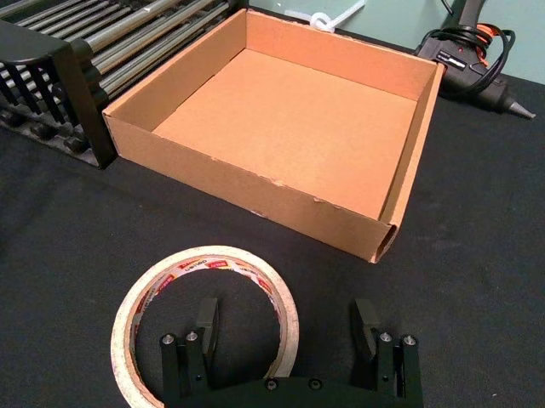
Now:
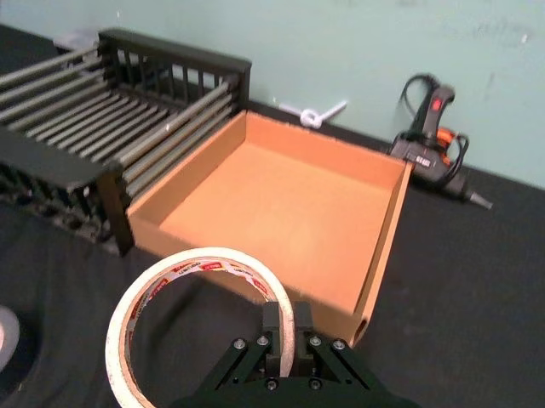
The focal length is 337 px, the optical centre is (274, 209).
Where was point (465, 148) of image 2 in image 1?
[510, 44]
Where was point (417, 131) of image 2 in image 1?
[452, 25]
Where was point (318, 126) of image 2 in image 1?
[331, 31]
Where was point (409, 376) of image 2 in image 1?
[441, 295]
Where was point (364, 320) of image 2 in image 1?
[393, 228]
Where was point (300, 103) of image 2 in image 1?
[308, 4]
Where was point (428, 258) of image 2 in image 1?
[461, 171]
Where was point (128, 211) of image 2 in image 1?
[104, 111]
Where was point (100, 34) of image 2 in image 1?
out of view
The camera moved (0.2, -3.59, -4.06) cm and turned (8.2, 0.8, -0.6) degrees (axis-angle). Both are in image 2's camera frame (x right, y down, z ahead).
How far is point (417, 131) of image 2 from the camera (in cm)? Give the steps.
Match in image 1: (452, 25)
Lens distortion: small
Without the rotation = (452, 25) rotated by (-8.2, -0.8, 0.6) degrees = (437, 86)
Parallax in y = 86 - 131 = -45 px
Pixels from centre = 86 - 209 = -123 px
Depth = (focal length * move down - pixels from centre * move ahead) / parallax = (337 * (-3.59) - (-123) * (-4.06)) / (-45) = (-1209.83 - 499.38) / (-45) = -1709.21 / (-45) = 38.0 cm
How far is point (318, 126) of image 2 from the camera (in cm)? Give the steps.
Match in image 1: (331, 31)
Lens distortion: small
Without the rotation = (331, 31) rotated by (-8.2, -0.8, 0.6) degrees = (324, 90)
Parallax in y = 90 - 126 = -36 px
Pixels from centre = 90 - 209 = -119 px
Depth = (focal length * move down - pixels from centre * move ahead) / parallax = (337 * (-3.59) - (-119) * (-4.06)) / (-36) = (-1209.83 - 483.14) / (-36) = -1692.97 / (-36) = 47.0 cm
